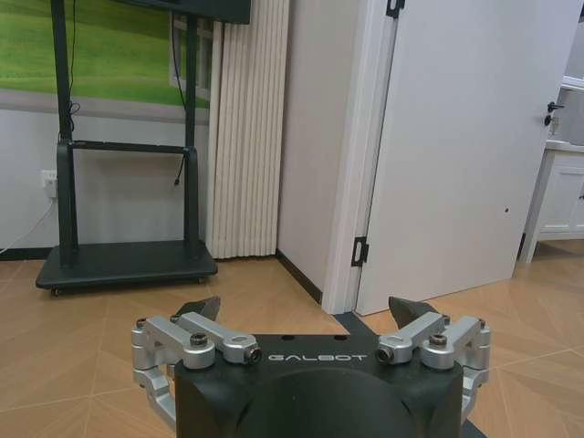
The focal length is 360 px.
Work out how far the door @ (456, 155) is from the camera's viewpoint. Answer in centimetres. The door @ (456, 155) sits about 151.2cm away.
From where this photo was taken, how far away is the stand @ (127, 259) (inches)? Looks like 62.2in.
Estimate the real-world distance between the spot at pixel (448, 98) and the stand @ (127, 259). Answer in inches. That's roughly 59.4in.
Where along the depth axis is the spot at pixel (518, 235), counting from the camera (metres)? I'd estimate 1.945m.
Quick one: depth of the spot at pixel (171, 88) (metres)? I'd say 1.703m.
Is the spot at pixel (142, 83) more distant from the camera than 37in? yep
